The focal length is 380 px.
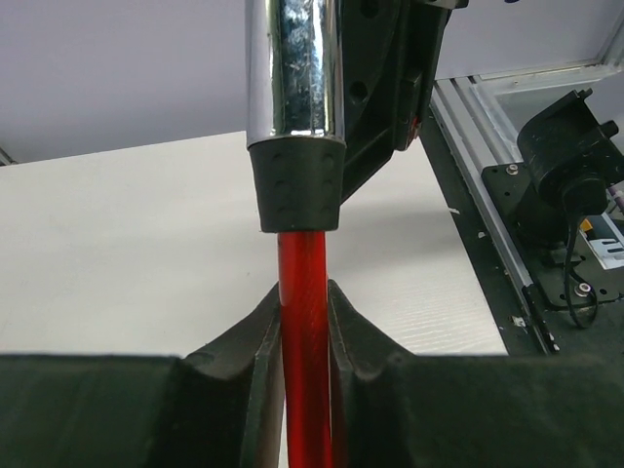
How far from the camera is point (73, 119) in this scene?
60.8 cm

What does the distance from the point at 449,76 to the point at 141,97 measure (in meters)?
0.50

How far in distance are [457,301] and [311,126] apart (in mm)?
346

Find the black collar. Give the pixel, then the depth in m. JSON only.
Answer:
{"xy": [297, 185], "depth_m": 0.093}

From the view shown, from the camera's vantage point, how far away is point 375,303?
39.8 cm

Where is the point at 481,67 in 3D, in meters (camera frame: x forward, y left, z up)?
(0.611, -0.272, 0.279)

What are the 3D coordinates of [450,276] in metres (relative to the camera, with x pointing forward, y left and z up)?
(0.409, -0.148, -0.040)

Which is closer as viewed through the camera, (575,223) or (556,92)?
(575,223)

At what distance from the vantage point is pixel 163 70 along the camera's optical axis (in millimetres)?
563

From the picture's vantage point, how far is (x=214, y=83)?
23.14 inches

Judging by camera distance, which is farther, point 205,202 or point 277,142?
point 205,202

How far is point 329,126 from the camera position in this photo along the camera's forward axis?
0.10m

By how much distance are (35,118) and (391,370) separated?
751 millimetres

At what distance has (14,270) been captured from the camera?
1.539ft

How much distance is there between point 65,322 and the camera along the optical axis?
1.373 ft

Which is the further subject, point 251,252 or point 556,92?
point 556,92

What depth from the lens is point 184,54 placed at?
21.61 inches

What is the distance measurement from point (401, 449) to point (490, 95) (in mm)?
655

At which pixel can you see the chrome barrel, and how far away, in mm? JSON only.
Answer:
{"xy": [292, 68], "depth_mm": 94}
